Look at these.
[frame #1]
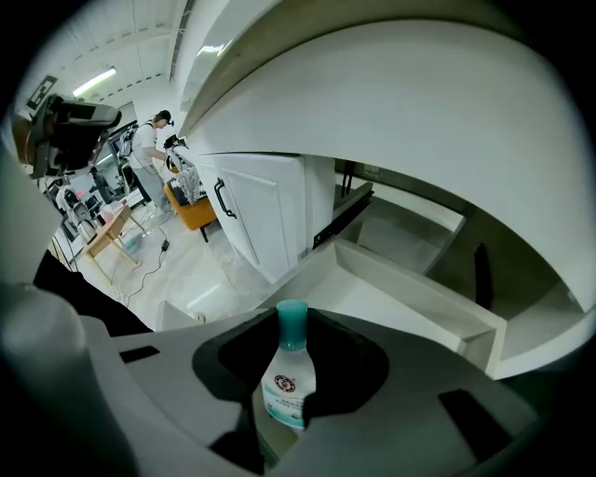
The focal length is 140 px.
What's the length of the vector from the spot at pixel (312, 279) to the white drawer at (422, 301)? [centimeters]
15.7 centimeters

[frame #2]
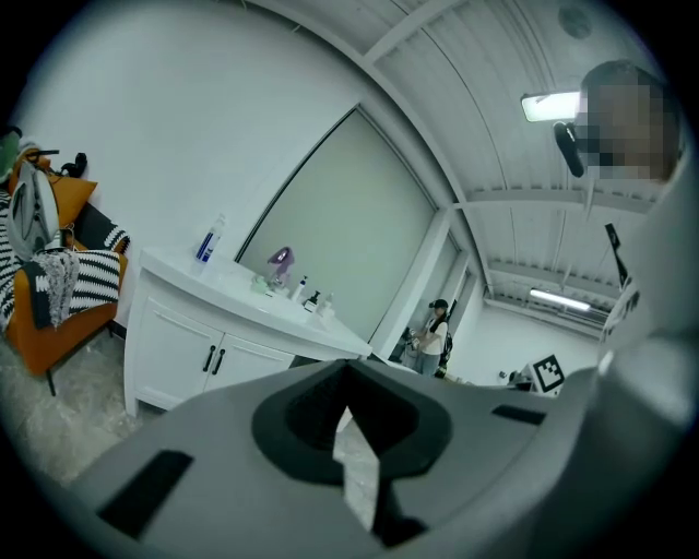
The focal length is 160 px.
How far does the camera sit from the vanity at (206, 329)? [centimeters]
44.1 centimeters

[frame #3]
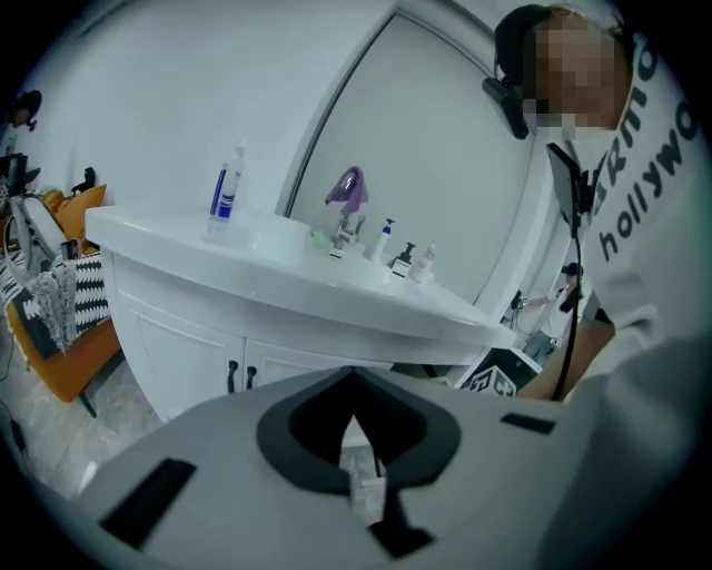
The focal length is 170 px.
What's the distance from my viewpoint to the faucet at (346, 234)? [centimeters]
57.8 centimeters

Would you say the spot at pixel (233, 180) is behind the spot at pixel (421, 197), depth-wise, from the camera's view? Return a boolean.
false

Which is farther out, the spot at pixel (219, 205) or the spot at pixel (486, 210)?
the spot at pixel (486, 210)

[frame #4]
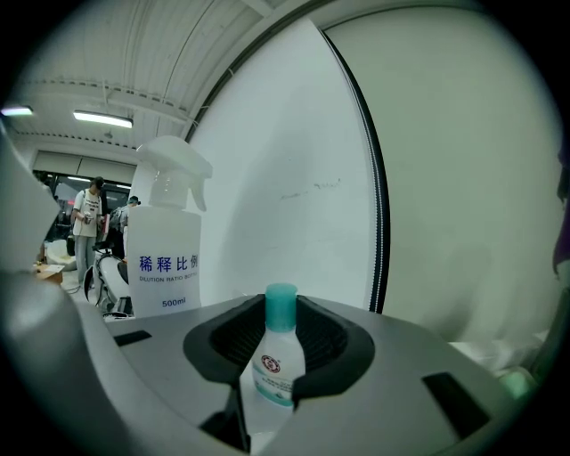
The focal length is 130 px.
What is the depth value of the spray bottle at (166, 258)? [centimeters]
7.6 centimeters

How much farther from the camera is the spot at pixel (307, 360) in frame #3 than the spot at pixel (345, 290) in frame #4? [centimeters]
12.5 centimeters

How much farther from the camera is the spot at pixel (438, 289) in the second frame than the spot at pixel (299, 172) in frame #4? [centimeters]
221.0 centimeters

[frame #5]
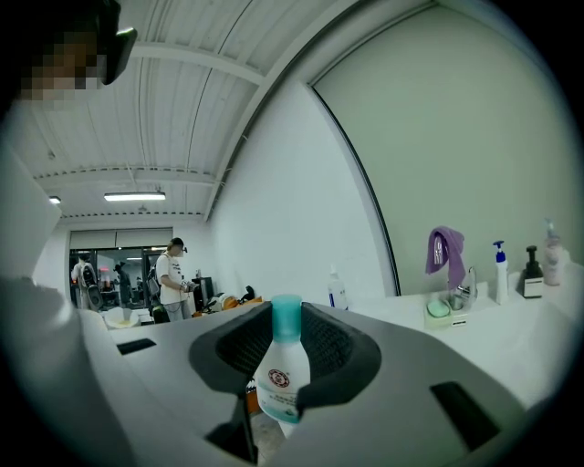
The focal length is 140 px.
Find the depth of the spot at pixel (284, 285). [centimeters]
100.7 centimeters

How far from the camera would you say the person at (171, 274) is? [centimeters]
118.7 centimeters

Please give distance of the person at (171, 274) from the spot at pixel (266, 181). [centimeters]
141.0 centimeters

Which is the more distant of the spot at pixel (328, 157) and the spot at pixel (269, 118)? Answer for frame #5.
the spot at pixel (269, 118)

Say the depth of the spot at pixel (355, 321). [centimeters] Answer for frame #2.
166.2 centimeters

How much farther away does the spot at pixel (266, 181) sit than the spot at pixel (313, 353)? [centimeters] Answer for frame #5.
111.5 centimeters

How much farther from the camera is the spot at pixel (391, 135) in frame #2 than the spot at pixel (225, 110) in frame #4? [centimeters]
69.8 centimeters

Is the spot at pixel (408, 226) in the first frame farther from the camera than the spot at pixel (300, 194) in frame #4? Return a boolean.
true

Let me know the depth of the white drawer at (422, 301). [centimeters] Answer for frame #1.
13.0 centimeters

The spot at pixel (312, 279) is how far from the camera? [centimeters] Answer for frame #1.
21.8 centimeters

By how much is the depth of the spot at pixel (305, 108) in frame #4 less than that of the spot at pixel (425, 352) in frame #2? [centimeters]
172.9 centimeters

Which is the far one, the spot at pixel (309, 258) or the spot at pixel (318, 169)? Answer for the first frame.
the spot at pixel (309, 258)

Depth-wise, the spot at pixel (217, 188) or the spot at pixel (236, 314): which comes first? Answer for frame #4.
the spot at pixel (236, 314)

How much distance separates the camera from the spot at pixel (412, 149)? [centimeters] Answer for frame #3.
73.1 centimeters

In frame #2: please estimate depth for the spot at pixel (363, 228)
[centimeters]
146.0 centimeters

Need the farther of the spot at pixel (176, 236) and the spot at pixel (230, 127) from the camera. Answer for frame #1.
the spot at pixel (176, 236)

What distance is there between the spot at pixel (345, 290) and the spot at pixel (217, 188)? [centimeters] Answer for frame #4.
52.3 centimeters

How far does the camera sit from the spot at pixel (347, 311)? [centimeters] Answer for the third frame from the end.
21.2 centimeters

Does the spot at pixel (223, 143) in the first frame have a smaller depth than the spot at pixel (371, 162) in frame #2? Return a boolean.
true

